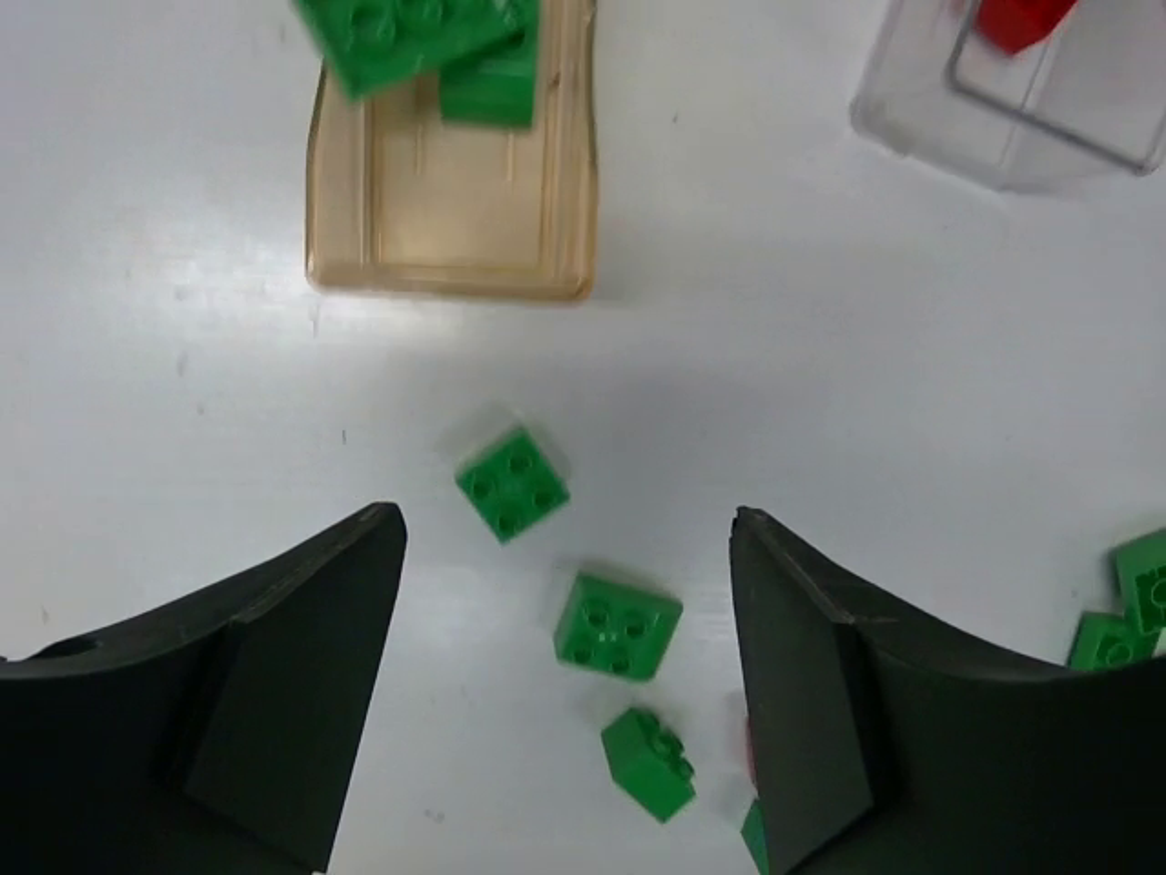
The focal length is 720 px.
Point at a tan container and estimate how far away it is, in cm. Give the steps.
Position in the image: (452, 201)
Endpoints: (308, 150), (594, 150)
Size in pixels = 594 − 308 = 286 px
True size ≈ 10.1 cm
Distance from the camera = focal length × true size / size in pixels = 720 × 10.1 / 286 = 25.4 cm
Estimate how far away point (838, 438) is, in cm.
29.6
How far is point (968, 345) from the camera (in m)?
0.29
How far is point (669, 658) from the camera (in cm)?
30.7
